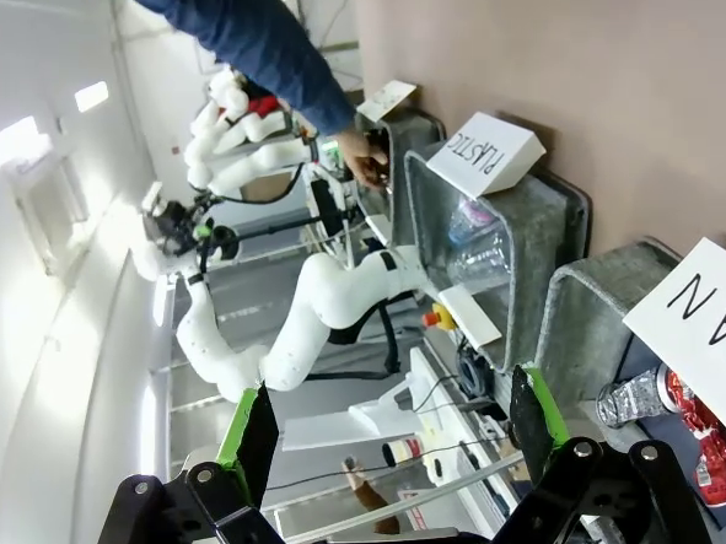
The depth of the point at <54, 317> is 227.6 centimeters.
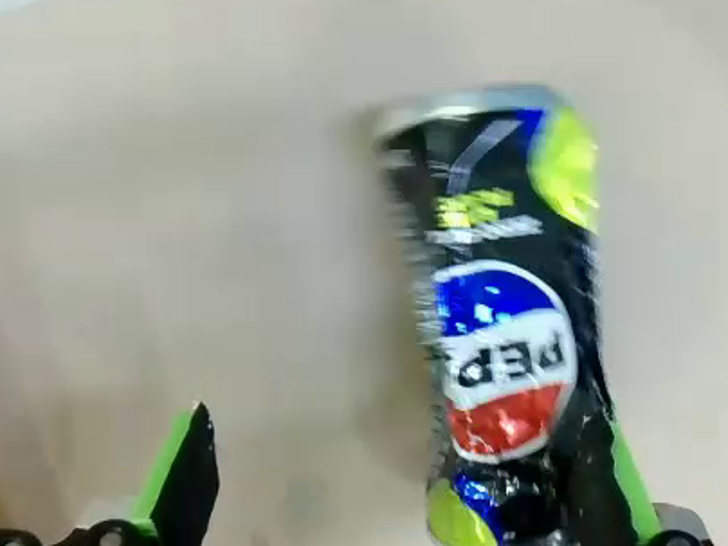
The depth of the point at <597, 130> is 19.5 centimeters.
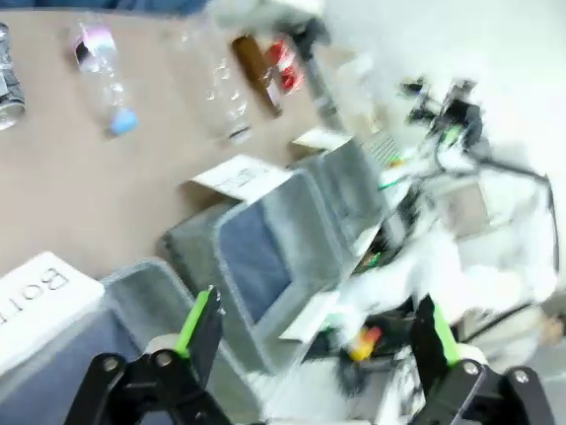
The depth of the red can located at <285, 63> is 83.3 centimeters.
